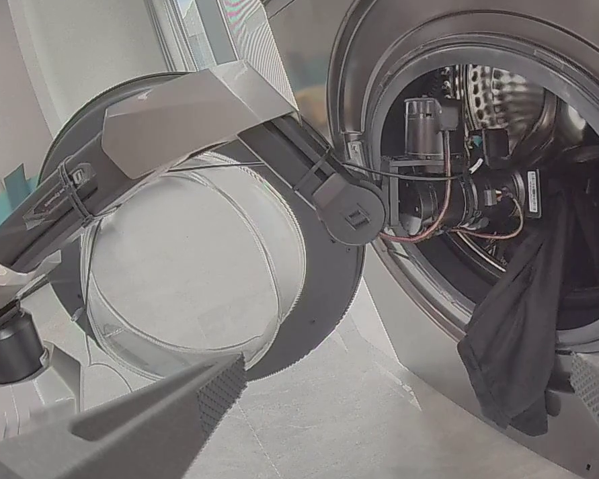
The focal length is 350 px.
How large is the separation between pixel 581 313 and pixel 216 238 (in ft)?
1.34

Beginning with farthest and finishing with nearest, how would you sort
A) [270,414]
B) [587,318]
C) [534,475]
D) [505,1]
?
1. [270,414]
2. [534,475]
3. [587,318]
4. [505,1]

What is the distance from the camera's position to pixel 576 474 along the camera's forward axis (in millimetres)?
387

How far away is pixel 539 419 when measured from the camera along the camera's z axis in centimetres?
37.1

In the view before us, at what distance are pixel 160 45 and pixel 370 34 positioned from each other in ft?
13.43

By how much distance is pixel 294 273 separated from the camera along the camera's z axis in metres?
0.48

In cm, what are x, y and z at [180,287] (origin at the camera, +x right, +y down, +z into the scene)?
(-15.0, 6.1, 45.1)

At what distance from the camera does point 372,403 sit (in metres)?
0.70

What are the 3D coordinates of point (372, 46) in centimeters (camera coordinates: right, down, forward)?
(6.2, -18.3, 29.3)

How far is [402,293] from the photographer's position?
52.1 centimetres

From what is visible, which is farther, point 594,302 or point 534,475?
point 534,475

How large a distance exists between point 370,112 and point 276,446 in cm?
69.5

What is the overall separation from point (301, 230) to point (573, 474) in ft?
1.86

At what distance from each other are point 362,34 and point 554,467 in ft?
2.23

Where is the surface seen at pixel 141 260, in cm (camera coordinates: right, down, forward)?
(-20.1, 3.0, 44.9)

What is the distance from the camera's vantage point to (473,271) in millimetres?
421

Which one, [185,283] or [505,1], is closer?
[505,1]

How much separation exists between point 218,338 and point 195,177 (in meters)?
0.20

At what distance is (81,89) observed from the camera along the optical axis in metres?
3.17

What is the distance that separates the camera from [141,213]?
436mm

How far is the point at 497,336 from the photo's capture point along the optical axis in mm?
359

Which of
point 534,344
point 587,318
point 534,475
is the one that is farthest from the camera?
point 534,475
